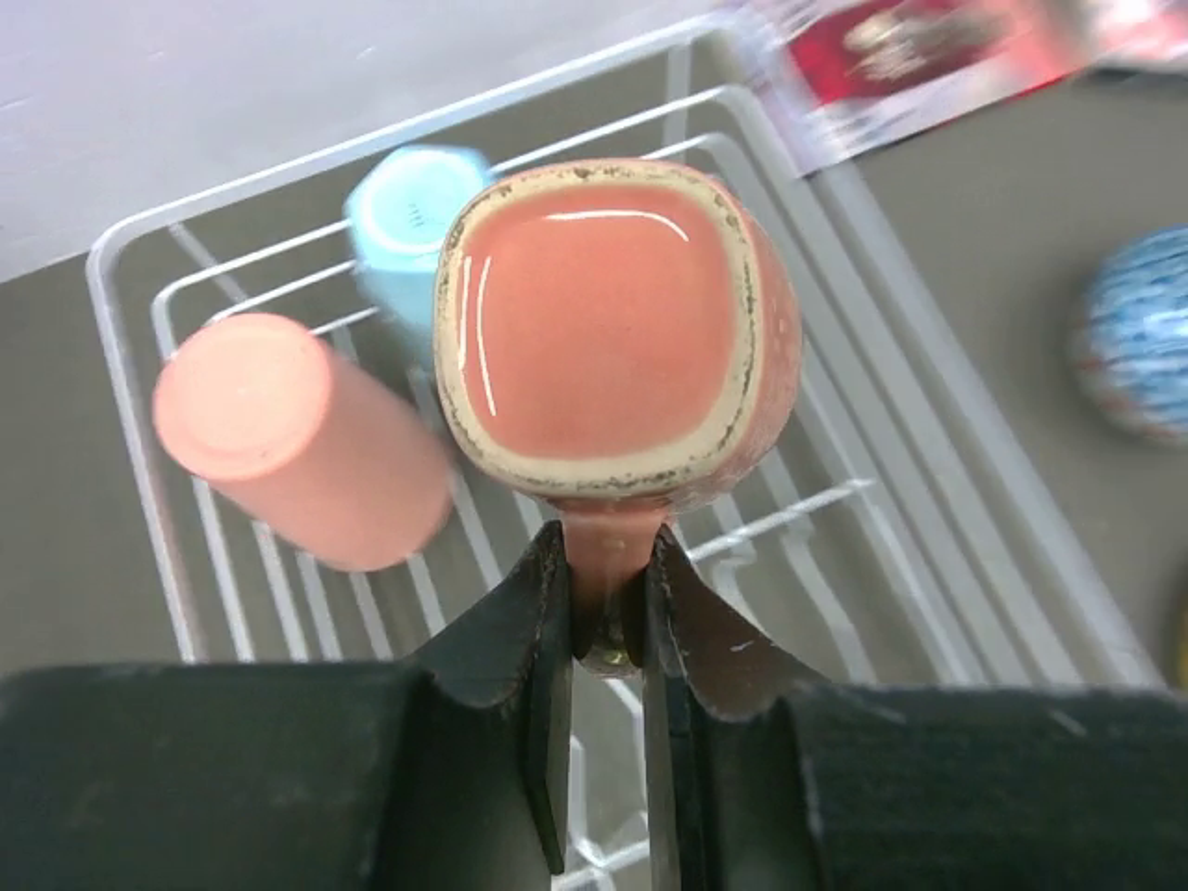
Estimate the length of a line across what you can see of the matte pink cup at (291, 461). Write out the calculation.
Real size ~ 6.7 cm
Opposite edges: (252, 515), (360, 369)
Size in the image = sqrt((360 - 252)**2 + (515 - 369)**2) = 182 px
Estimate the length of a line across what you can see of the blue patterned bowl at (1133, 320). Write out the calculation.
Real size ~ 9.4 cm
Opposite edges: (1129, 245), (1129, 429)
Size in the image = 429 - 245 = 184 px
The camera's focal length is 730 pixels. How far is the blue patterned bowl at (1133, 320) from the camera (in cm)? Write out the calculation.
Depth = focal length * real size / size in the image = 730 * 9.4 / 184 = 37.3 cm
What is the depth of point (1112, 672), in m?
0.361
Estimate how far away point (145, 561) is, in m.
0.374
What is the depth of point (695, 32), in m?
0.469
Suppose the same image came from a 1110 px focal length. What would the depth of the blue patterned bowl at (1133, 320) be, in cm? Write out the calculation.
Depth = focal length * real size / size in the image = 1110 * 9.4 / 184 = 56.7 cm
